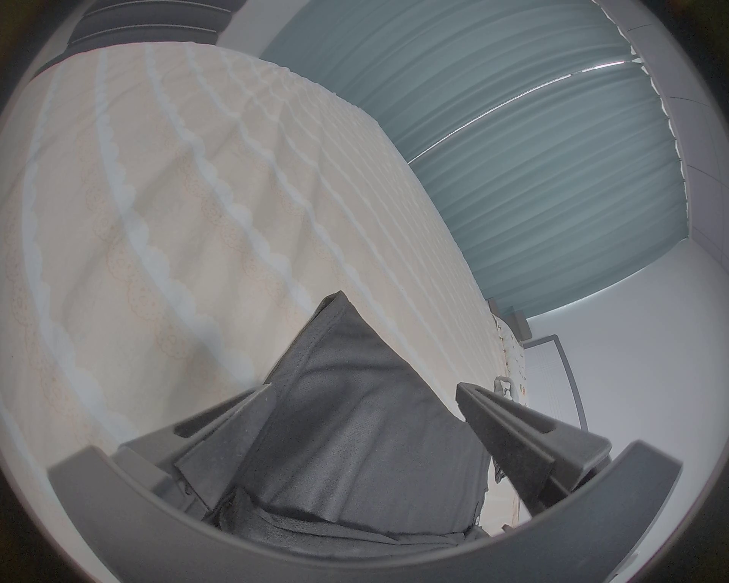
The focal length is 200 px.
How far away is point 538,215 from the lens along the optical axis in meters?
1.066

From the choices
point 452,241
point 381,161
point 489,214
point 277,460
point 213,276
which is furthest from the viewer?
point 489,214

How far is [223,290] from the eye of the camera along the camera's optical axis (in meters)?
0.116

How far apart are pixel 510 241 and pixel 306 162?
62.03 inches

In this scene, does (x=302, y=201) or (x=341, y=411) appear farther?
(x=302, y=201)

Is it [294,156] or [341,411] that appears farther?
[294,156]

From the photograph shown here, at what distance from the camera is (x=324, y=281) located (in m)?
0.192

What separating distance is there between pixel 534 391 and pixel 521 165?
5.196ft

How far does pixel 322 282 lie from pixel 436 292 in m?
0.329

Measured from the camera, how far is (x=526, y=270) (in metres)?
1.324

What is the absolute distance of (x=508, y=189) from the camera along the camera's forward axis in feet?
3.484

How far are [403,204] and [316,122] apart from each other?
0.304 meters

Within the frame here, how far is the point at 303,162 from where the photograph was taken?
23.3 cm

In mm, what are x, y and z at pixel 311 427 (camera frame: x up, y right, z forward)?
(-97, -37, 121)

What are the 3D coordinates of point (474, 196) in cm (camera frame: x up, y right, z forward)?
(66.5, 76.6, 118.1)

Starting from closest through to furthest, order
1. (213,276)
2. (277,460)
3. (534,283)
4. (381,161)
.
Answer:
(277,460) → (213,276) → (381,161) → (534,283)

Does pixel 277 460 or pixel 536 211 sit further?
pixel 536 211

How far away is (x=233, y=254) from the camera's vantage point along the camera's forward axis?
129mm

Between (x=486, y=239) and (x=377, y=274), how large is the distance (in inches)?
56.39

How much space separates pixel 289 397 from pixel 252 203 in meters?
0.163

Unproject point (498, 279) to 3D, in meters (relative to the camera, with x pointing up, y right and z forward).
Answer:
(0.106, 1.129, 1.454)

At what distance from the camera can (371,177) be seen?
405 mm

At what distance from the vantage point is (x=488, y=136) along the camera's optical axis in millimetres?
923
